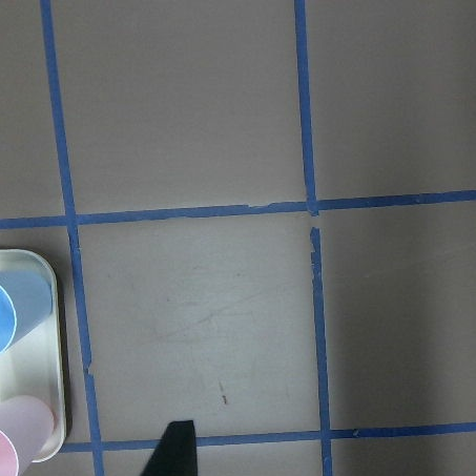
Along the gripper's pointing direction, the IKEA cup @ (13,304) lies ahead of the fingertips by 24 cm.
